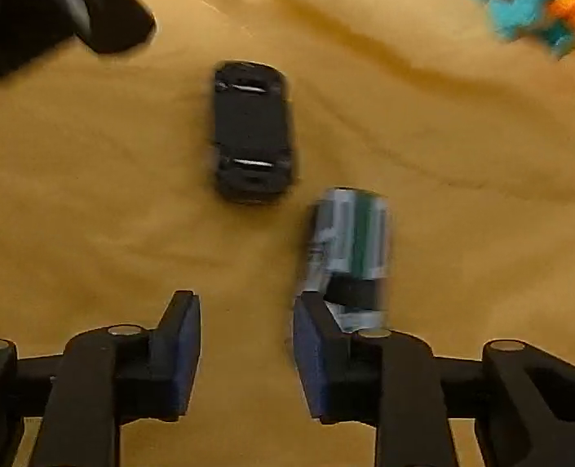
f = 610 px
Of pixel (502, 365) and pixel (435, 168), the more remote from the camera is pixel (435, 168).
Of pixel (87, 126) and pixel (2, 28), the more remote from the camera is pixel (87, 126).
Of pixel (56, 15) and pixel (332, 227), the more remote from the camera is pixel (332, 227).
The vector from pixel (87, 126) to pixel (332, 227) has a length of 3.7 inches.
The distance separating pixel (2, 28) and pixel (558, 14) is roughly 12.2 inches.
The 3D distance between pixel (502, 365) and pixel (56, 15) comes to 3.6 inches.
